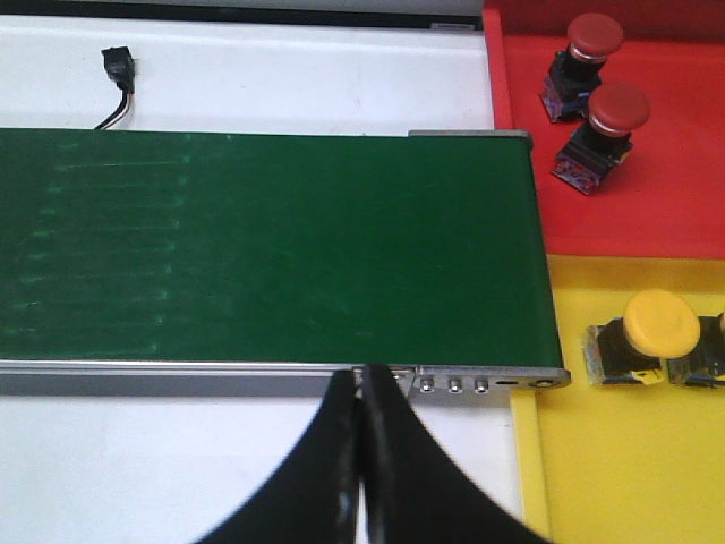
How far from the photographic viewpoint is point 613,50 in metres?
0.379

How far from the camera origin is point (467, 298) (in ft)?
0.995

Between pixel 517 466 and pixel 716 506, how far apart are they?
0.368 ft

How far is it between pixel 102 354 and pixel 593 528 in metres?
0.281

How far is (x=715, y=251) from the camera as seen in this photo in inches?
14.17

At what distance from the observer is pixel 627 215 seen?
40.4 centimetres

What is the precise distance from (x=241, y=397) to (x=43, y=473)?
118 mm

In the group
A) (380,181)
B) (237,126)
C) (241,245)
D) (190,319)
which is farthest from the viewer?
(237,126)

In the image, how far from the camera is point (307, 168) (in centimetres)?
34.0

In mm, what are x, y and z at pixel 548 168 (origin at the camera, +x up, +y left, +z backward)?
(68, -144, -422)

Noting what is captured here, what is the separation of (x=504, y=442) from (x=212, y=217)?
0.717 ft

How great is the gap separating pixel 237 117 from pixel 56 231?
0.580ft

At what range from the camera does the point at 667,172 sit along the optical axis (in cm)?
42.1

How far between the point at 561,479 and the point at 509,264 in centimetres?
12.9

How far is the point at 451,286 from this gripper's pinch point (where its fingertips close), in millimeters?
197

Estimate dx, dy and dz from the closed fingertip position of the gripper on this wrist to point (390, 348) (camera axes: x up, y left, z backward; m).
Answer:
(-0.015, -0.014, -0.174)

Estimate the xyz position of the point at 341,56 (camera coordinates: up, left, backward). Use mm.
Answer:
(172, 14, -476)

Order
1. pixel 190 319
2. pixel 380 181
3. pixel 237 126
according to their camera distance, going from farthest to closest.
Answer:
pixel 237 126, pixel 380 181, pixel 190 319

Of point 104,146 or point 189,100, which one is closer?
point 104,146

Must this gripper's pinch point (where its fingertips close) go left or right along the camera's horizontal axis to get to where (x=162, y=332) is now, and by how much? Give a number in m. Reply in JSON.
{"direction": "left", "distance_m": 0.105}

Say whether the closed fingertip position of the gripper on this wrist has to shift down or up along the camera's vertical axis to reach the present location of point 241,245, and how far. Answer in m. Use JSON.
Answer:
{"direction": "up", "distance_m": 0.040}

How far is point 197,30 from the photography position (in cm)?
48.6

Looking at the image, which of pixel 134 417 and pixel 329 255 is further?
pixel 134 417

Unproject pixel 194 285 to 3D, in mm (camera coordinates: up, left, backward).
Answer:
(-14, 89, -304)

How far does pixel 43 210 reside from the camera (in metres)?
0.323

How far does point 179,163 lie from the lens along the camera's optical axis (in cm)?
33.9

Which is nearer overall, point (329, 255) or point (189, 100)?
point (329, 255)
